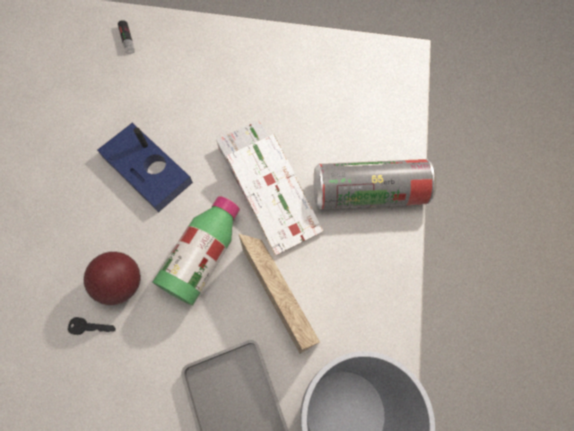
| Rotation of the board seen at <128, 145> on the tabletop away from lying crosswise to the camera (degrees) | 44 |
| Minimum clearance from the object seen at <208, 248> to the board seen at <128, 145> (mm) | 47 |
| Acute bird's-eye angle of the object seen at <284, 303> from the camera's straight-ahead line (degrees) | 32 |
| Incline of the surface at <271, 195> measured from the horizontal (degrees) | 16 |
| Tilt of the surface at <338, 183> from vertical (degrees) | 70 |
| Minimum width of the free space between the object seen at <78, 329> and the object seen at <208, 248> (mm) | 62 |
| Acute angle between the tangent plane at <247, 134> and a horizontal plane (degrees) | 0 |
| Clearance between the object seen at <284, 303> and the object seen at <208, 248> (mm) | 11 |
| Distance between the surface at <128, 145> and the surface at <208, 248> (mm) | 179 |
